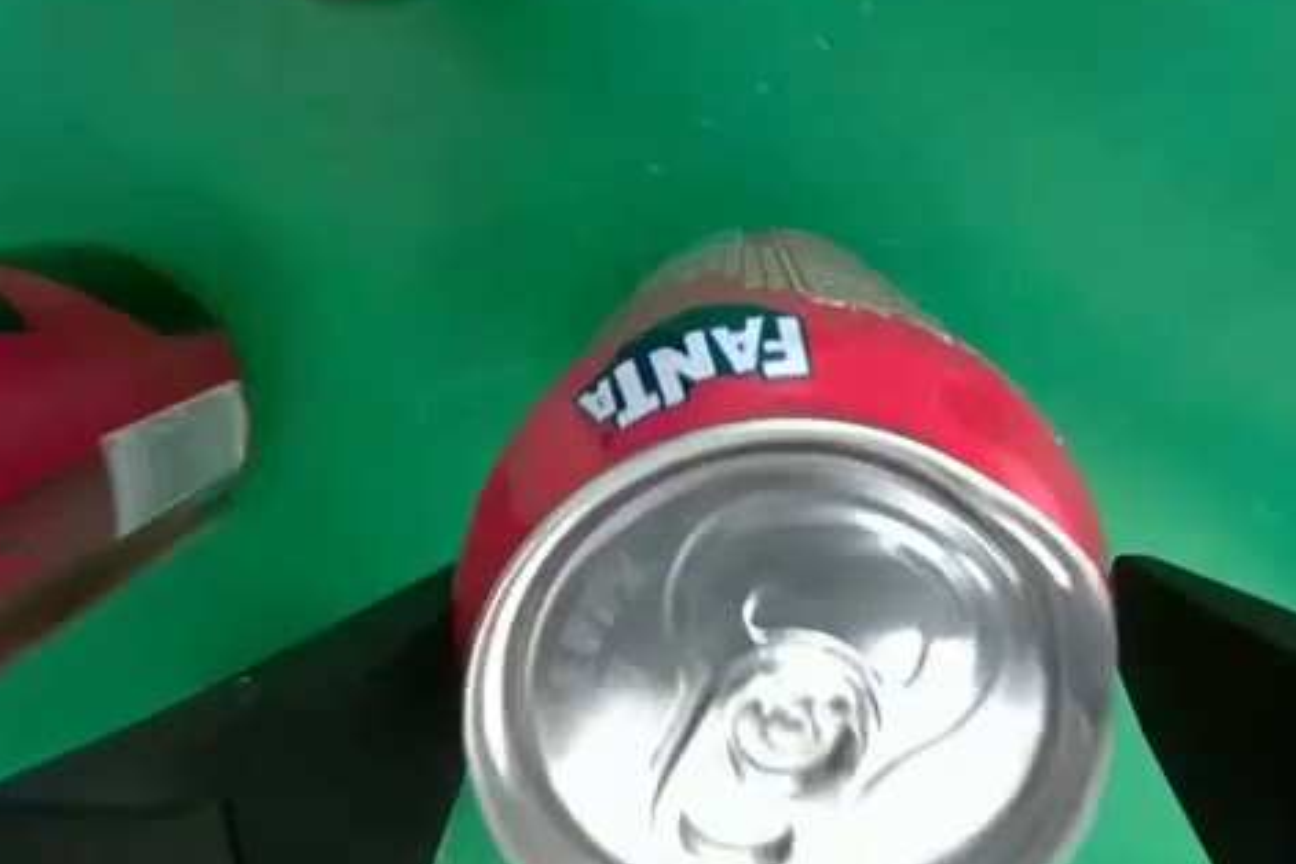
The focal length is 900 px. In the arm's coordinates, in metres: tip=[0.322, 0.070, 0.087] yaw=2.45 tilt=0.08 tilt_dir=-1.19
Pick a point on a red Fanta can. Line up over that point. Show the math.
Red Fanta can: at (788, 648)
Where the gripper would land: (828, 604)
Error right in the picture: about -0.004 m
Error up in the picture: about 0.012 m (as if seen from straight overhead; perspective puts the point's pixel below the landing spot)
Picture right, in the arm's axes = (cos(yaw), sin(yaw)) = (cos(2.45), sin(2.45)) = (-0.770, 0.638)
Picture up, in the arm's axes = (-sin(yaw), cos(yaw)) = (-0.638, -0.770)
Move = error right * picture right + error up * picture up = -0.004 * (-0.770, 0.638) + 0.012 * (-0.638, -0.770) = (-0.005, -0.012) m
New position = tip + move = (0.322, 0.070) + (-0.005, -0.012) = (0.317, 0.058) m
Length of the move = sqrt((-0.005)^2 + (-0.012)^2) = 0.013 m
Lined up to begin with (within 0.02 m)? 0.013 < 0.02, so yes
